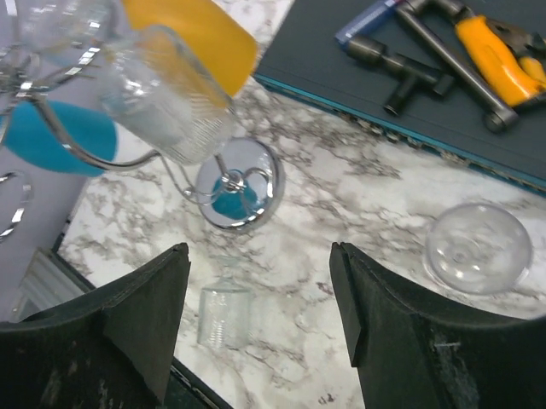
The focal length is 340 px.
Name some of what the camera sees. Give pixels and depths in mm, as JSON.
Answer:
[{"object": "marbled worktop", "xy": [340, 221], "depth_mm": 440}]

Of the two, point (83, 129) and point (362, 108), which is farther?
point (362, 108)

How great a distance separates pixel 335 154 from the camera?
46.0 cm

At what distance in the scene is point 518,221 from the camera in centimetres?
35.8

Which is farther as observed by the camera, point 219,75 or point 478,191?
point 478,191

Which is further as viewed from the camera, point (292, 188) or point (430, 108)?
point (292, 188)

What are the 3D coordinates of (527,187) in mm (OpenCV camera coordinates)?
(269, -20, 353)

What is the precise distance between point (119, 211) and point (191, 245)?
18.3 centimetres

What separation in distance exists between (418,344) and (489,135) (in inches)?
14.06

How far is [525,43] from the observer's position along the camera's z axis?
13.20 inches

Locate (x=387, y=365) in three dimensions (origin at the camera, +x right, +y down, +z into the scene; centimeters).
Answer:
(2.8, 4.0, 8.3)

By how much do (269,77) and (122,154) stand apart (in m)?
0.341

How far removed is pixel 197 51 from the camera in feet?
0.910

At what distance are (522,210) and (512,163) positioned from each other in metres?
0.062

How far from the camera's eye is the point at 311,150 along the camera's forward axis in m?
0.476

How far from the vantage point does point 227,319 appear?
1.485 feet

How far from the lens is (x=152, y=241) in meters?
0.572

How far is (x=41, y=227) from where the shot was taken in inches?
27.00
